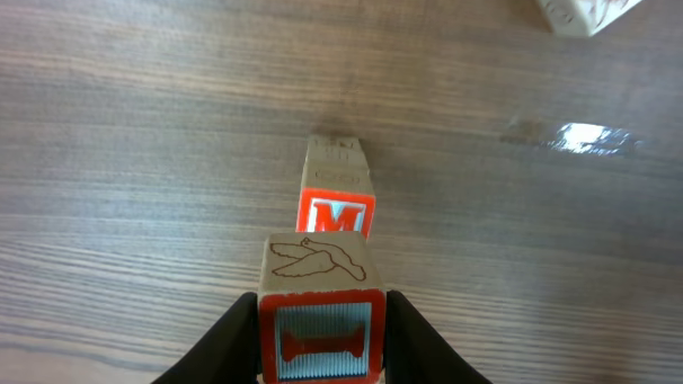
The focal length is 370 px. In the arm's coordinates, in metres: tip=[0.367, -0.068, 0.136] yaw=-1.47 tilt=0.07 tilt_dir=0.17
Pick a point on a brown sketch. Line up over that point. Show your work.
Brown sketch: at (318, 256)
Spot straight below the gripper: (319, 311)
Gap right in the image ≈ -0.001 m
Gap up in the image ≈ 0.013 m
Image right, in the arm's axes = (cos(yaw), sin(yaw)) = (cos(-1.47), sin(-1.47)) = (0.101, -0.995)
Image up, in the arm's axes = (-sin(yaw), cos(yaw)) = (0.995, 0.101)
Move = gap right × image right + gap up × image up = -0.001 × (0.101, -0.995) + 0.013 × (0.995, 0.101) = (0.013, 0.002) m
Goal = tip + move = (0.367, -0.068) + (0.013, 0.002) = (0.380, -0.066) m
Distance to move = √(0.013² + 0.002²) = 0.013 m
Lined up before the move (within 0.02 m)? 0.013 < 0.02, so yes
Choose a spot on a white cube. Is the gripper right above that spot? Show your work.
White cube: at (584, 2)
Spot straight below the gripper: (319, 311)
Gap right in the image ≈ 0.122 m
Gap up in the image ≈ 0.082 m
Image right, in the arm's axes = (cos(yaw), sin(yaw)) = (cos(-1.47), sin(-1.47)) = (0.101, -0.995)
Image up, in the arm's axes = (-sin(yaw), cos(yaw)) = (0.995, 0.101)
Move = gap right × image right + gap up × image up = 0.122 × (0.101, -0.995) + 0.082 × (0.995, 0.101) = (0.094, -0.113) m
Goal = tip + move = (0.367, -0.068) + (0.094, -0.113) = (0.461, -0.181) m
Distance to move = √(0.094² + (-0.113)²) = 0.147 m
Lined up (within 0.02 m)? 0.147 ≥ 0.02, so no
